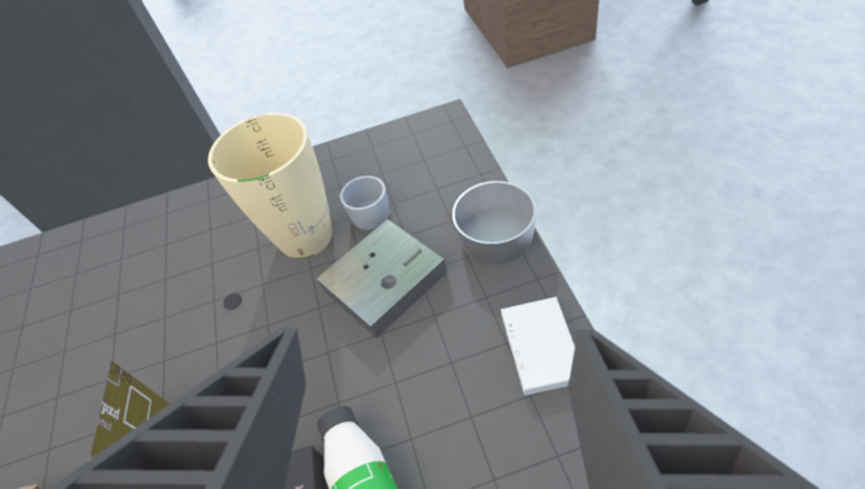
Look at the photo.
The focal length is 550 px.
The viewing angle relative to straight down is 39°.
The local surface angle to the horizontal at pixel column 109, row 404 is 90°.
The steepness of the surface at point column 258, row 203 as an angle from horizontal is 86°.
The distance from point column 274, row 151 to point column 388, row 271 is 7in.
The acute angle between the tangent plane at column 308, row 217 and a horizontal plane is 82°.
